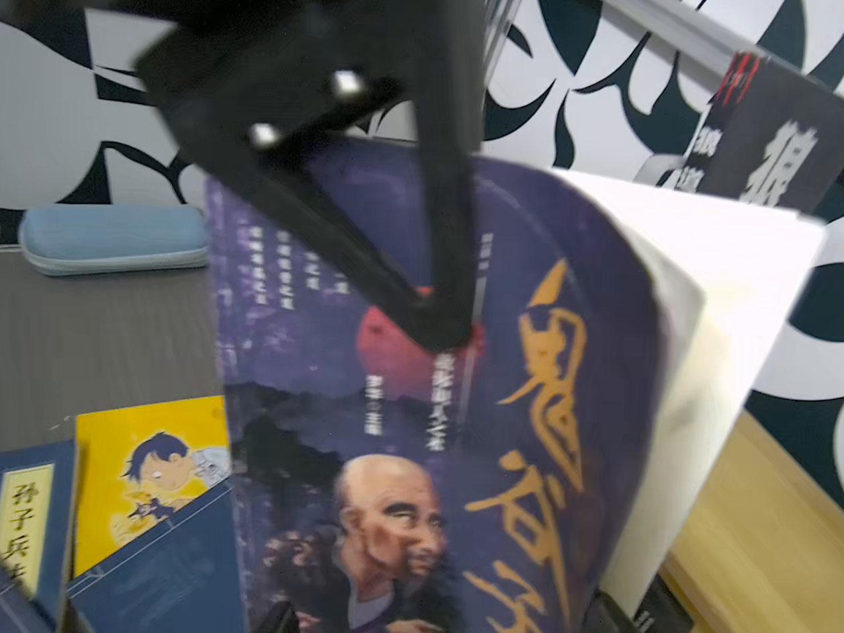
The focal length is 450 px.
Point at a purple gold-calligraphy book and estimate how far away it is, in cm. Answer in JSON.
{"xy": [519, 417], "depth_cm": 13.3}
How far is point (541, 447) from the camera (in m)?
0.135
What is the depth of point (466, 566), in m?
0.166
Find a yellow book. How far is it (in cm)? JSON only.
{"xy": [152, 451], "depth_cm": 39.2}
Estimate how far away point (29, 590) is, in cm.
30.8
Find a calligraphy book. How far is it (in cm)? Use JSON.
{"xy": [13, 490], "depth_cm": 33.6}
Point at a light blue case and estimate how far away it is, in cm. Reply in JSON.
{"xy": [76, 238], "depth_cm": 47.5}
